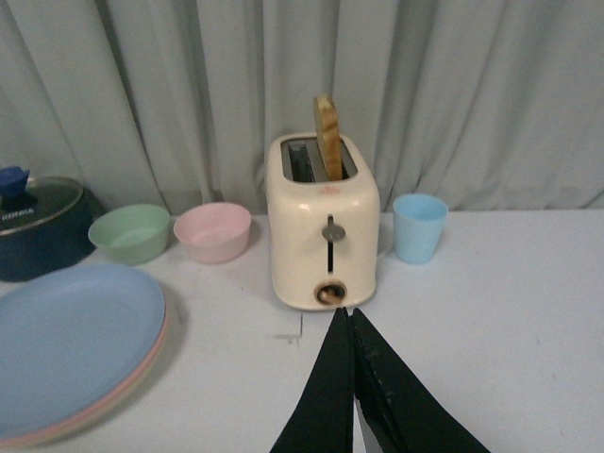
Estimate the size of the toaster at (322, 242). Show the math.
True size ≈ 19.4 cm
Edges: (322, 160), (322, 310)
Apparent size = 310 - 160 = 150 px
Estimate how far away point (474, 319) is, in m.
0.479
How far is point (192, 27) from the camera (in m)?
0.489
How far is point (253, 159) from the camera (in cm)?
59.3
